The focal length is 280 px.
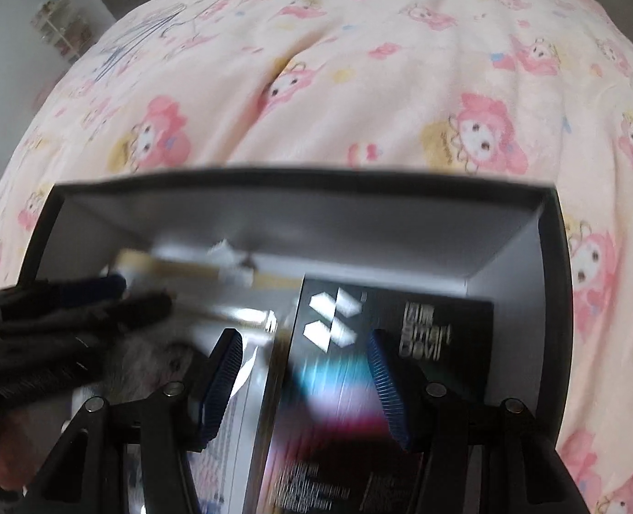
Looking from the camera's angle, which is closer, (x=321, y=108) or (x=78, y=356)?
(x=78, y=356)

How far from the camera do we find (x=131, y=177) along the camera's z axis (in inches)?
4.50

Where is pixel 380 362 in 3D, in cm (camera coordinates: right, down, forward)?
(2.3, 3.8, 9.5)

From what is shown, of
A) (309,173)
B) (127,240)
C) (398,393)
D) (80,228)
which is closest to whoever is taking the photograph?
(398,393)

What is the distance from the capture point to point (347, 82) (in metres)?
0.19

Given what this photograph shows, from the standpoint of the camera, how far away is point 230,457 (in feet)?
0.39

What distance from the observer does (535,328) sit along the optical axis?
3.09 inches

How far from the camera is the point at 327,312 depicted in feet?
0.45

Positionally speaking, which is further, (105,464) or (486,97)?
(486,97)

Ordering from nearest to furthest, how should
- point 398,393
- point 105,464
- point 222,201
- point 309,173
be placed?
point 105,464, point 398,393, point 309,173, point 222,201

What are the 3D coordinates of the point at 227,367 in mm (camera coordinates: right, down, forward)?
(-32, 40, 94)

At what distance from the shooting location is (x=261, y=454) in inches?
4.70

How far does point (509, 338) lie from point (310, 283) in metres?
0.10

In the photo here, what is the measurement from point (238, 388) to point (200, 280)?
0.239 ft

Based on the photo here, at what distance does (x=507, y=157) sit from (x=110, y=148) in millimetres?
372

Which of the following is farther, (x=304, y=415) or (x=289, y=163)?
(x=289, y=163)

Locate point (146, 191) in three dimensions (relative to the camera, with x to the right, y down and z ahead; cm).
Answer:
(-8.6, -3.4, 12.3)

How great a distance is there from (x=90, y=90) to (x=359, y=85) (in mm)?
641

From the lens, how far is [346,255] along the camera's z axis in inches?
6.00

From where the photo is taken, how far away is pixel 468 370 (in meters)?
0.12

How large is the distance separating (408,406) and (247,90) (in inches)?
10.27

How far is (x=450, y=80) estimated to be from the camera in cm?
18.1

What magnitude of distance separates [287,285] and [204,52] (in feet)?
0.89
